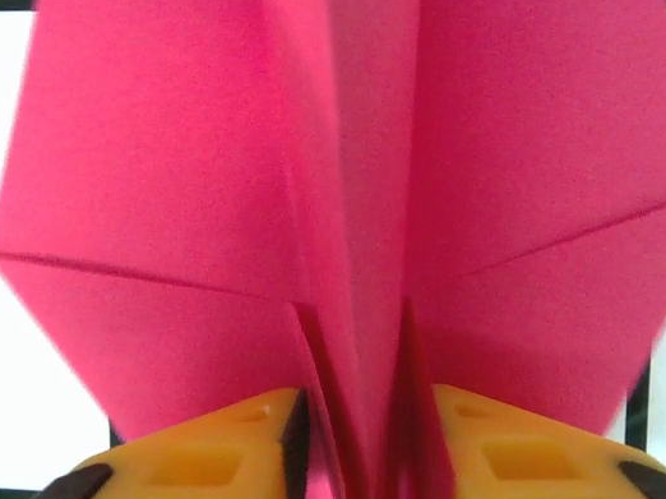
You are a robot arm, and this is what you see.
Prompt: Measure how far the paper seen at (301, 125) is from the gripper's fingertips.
Response: ~53 mm

